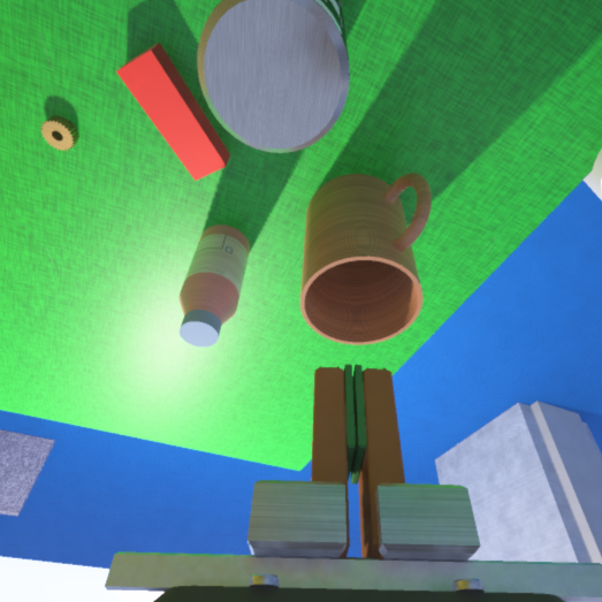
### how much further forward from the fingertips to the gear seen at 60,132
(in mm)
The forward offset of the gear seen at 60,132 from the gripper's fingertips along the tool axis is 254mm.

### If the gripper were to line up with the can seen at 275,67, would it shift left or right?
Horizontally, the can seen at 275,67 is offset from the gripper to the left.

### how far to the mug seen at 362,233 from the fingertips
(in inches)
The mug seen at 362,233 is located 7.6in from the end effector's fingertips.

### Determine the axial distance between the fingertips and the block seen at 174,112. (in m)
To be level with the block seen at 174,112, the gripper must still advance 0.245m.

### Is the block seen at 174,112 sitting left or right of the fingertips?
To bring the tool in line with the block seen at 174,112, nudge it left.

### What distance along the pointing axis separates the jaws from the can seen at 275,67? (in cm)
Measured along the approach axis, the fingertips are short of the can seen at 275,67 by 15.6cm.

